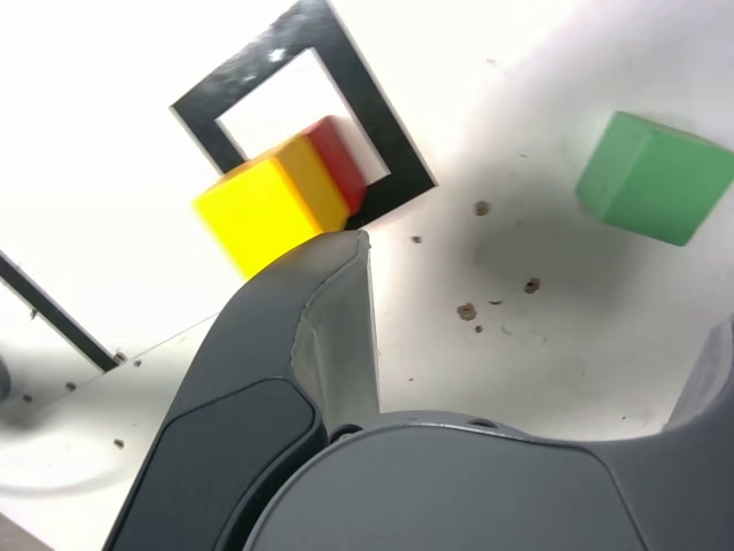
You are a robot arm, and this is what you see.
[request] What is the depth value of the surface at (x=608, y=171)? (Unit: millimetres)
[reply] 193 mm
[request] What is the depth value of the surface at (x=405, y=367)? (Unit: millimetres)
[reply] 295 mm
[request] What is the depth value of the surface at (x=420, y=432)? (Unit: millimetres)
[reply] 61 mm
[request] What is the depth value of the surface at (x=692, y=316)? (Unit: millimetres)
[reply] 247 mm
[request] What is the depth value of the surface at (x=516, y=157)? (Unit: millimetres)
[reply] 219 mm
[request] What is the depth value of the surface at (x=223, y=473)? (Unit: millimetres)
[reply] 62 mm
